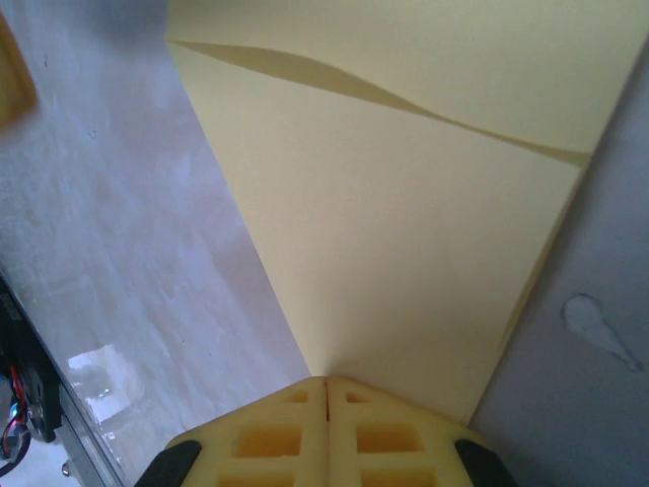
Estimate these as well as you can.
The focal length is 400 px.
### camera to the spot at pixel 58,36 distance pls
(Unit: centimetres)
17 cm

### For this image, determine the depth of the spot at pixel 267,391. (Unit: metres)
0.11 m

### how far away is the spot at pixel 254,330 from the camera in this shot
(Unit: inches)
4 in

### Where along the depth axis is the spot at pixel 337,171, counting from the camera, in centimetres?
8 cm

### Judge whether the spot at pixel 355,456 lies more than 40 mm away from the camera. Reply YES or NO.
YES

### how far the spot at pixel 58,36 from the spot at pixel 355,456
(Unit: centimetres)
20 cm

